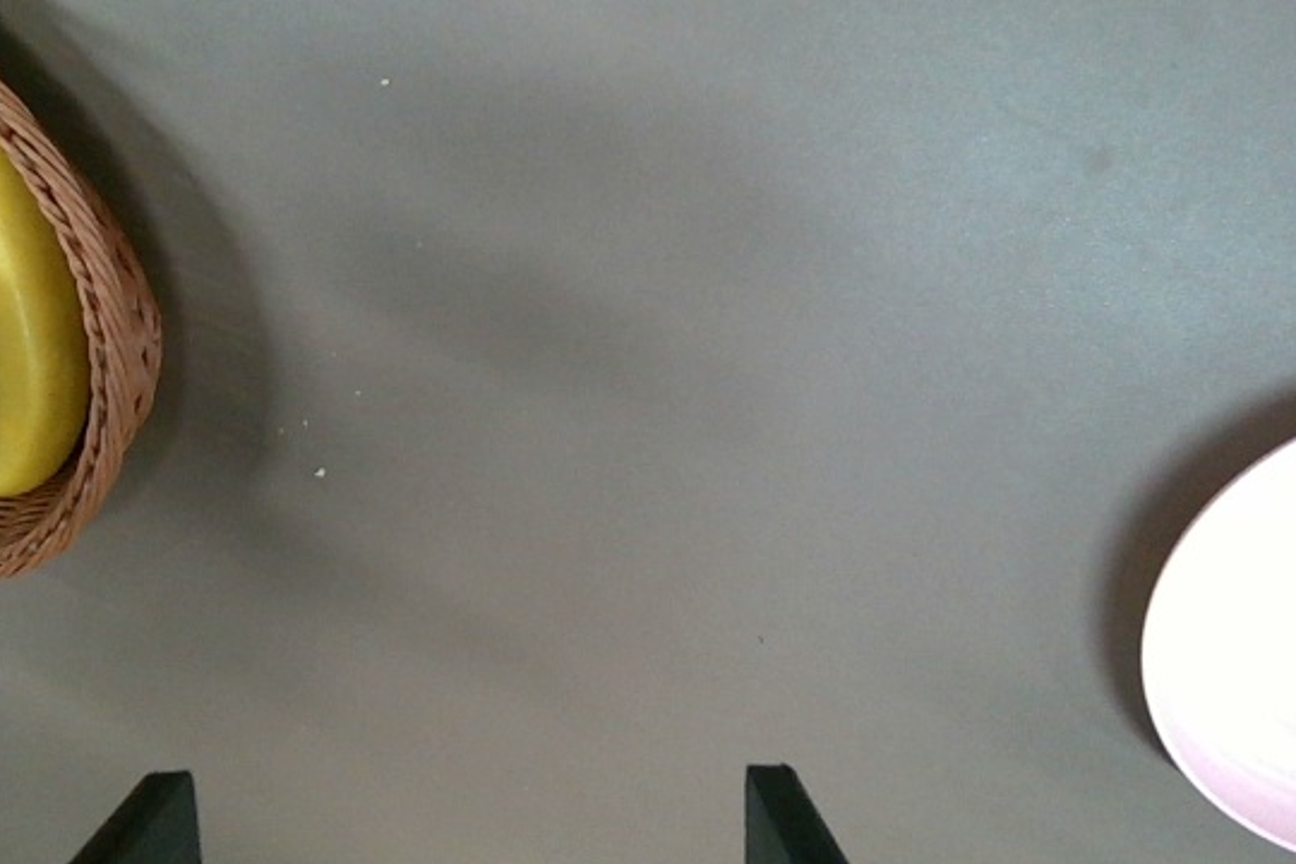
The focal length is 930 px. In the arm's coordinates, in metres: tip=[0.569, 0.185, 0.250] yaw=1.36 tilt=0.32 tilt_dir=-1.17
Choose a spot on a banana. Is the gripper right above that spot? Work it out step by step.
Banana: at (8, 246)
Going straight down, the gripper lands at: (658, 417)
Error right in the image ≈ -0.270 m
Error up in the image ≈ 0.075 m
Image right, in the arm's axes = (cos(yaw), sin(yaw)) = (cos(1.36), sin(1.36)) = (0.209, 0.978)
Image up, in the arm's axes = (-sin(yaw), cos(yaw)) = (-0.978, 0.209)
Move = error right × image right + error up × image up = -0.270 × (0.209, 0.978) + 0.075 × (-0.978, 0.209) = (-0.130, -0.248) m
Goal = tip + move = (0.569, 0.185) + (-0.130, -0.248) = (0.439, -0.063) m
Distance to move = √((-0.130)² + (-0.248)²) = 0.280 m
Lined up (within 0.02 m)? 0.280 ≥ 0.02, so no
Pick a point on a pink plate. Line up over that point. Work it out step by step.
Pink plate: at (1218, 642)
Going straight down, the gripper lands at: (658, 417)
Error right in the image ≈ 0.221 m
Error up in the image ≈ -0.075 m
Image right, in the arm's axes = (cos(yaw), sin(yaw)) = (cos(1.36), sin(1.36)) = (0.209, 0.978)
Image up, in the arm's axes = (-sin(yaw), cos(yaw)) = (-0.978, 0.209)
Move = error right × image right + error up × image up = 0.221 × (0.209, 0.978) + (-0.075) × (-0.978, 0.209) = (0.120, 0.200) m
Goal = tip + move = (0.569, 0.185) + (0.120, 0.200) = (0.689, 0.385) m
Distance to move = √(0.120² + 0.200²) = 0.233 m
Lined up to begin with (within 0.02 m)? 0.233 ≥ 0.02, so no
